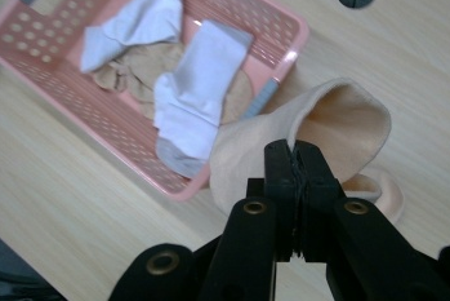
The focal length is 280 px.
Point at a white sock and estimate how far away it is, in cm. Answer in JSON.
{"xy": [146, 22], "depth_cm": 34.8}
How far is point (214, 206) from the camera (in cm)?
33.3
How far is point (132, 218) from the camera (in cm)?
34.1
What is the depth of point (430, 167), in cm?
31.4
